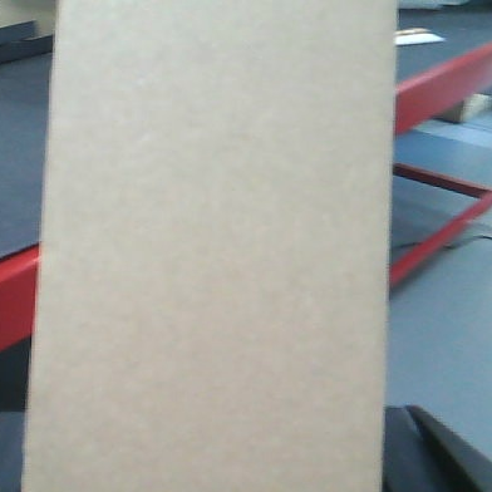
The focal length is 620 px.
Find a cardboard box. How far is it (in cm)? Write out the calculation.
Position in the image: (217, 252)
Edge pixels: (37, 295), (387, 307)
Span in pixels = √((387 − 37)² + (307 − 295)²) = 350 px
Real span ≈ 4.8 cm
Depth = focal length × real span ÷ span in pixels = 620 × 4.8 ÷ 350 = 8.5 cm
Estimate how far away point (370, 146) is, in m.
0.087
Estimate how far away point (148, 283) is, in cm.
8.5
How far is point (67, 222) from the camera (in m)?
0.086
